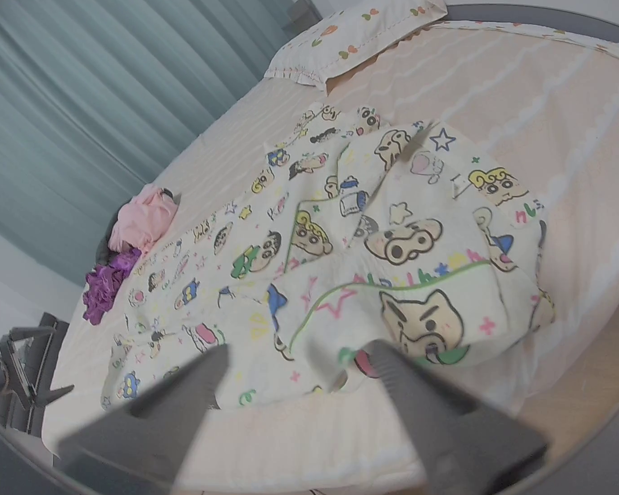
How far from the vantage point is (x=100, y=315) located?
0.51 metres

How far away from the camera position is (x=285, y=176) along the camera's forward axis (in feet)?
1.03

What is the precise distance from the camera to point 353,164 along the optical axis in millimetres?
247

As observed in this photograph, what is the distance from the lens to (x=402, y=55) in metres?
0.37

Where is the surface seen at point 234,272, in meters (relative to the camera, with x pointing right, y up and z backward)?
(-0.095, -0.032, -0.286)

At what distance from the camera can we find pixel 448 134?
0.638 ft

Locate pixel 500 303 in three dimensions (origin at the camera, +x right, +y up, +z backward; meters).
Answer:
(0.102, -0.031, -0.104)

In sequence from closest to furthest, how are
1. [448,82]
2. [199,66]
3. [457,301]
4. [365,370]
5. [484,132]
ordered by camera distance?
[457,301], [365,370], [484,132], [448,82], [199,66]

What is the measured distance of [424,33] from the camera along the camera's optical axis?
381 mm

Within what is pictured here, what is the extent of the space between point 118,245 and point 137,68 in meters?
1.30

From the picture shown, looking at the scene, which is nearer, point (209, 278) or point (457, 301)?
point (457, 301)

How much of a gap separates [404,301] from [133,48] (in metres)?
1.83

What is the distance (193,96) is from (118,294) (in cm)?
134.9

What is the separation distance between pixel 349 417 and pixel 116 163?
1970mm

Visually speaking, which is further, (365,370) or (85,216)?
(85,216)

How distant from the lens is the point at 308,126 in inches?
14.10

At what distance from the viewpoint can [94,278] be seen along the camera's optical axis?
53.3 cm

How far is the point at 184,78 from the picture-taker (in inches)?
44.49

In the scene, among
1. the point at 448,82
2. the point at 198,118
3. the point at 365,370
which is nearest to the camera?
the point at 365,370

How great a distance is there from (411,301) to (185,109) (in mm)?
1713

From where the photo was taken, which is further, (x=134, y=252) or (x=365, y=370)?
(x=134, y=252)

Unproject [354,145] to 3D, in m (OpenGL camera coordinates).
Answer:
(0.053, 0.116, -0.250)

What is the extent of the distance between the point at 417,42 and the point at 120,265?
0.93 m
